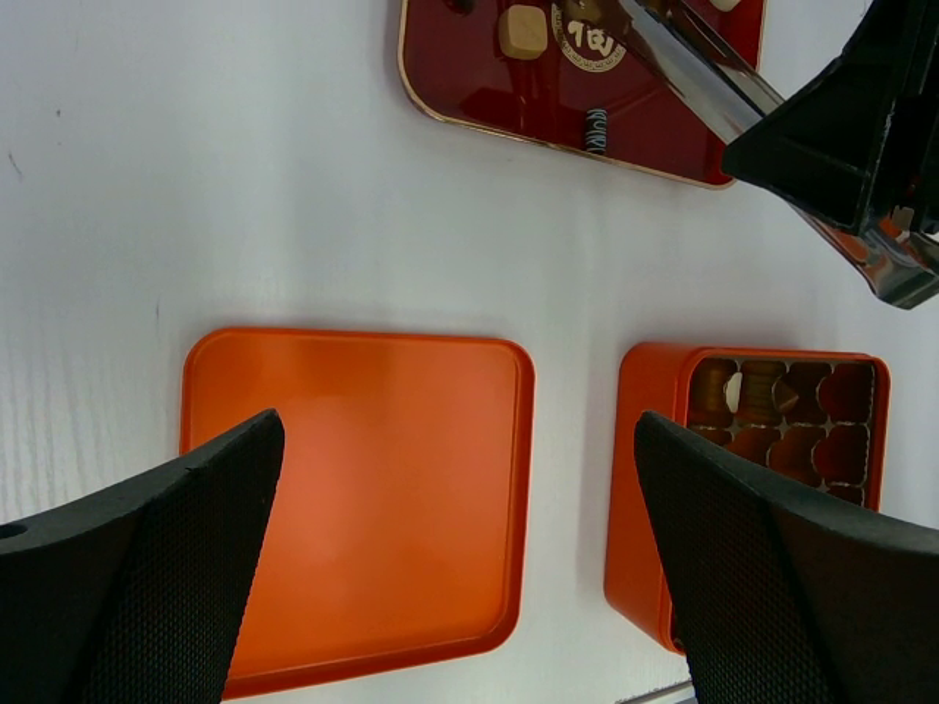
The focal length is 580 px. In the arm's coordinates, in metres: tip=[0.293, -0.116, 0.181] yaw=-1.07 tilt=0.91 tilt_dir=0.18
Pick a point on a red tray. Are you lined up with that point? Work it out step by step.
Red tray: at (458, 77)
Spot straight below the gripper: (341, 381)
Gap right in the picture ≈ 0.063 m
Gap up in the picture ≈ 0.166 m
Picture right, in the arm's axes = (cos(yaw), sin(yaw)) = (cos(-1.07), sin(-1.07)) = (0.480, -0.877)
Picture up, in the arm's axes = (-sin(yaw), cos(yaw)) = (0.877, 0.480)
Move = gap right × picture right + gap up × picture up = 0.063 × (0.480, -0.877) + 0.166 × (0.877, 0.480) = (0.176, 0.024) m
New position = tip + move = (0.293, -0.116) + (0.176, 0.024) = (0.469, -0.092) m
Length of the move = √(0.176² + 0.024²) = 0.178 m
Lined up (within 0.02 m)? 0.178 ≥ 0.02, so no
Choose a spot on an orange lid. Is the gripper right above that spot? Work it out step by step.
Orange lid: at (389, 568)
Spot straight below the gripper: (341, 381)
Gap right in the picture ≈ 0.026 m
Gap up in the picture ≈ -0.105 m
Picture right, in the arm's axes = (cos(yaw), sin(yaw)) = (cos(-1.07), sin(-1.07)) = (0.480, -0.877)
Picture up, in the arm's axes = (-sin(yaw), cos(yaw)) = (0.877, 0.480)
Move = gap right × picture right + gap up × picture up = 0.026 × (0.480, -0.877) + (-0.105) × (0.877, 0.480) = (-0.080, -0.073) m
New position = tip + move = (0.293, -0.116) + (-0.080, -0.073) = (0.213, -0.189) m
Length of the move = √((-0.080)² + (-0.073)²) = 0.108 m
Lined up (within 0.02 m)? 0.108 ≥ 0.02, so no
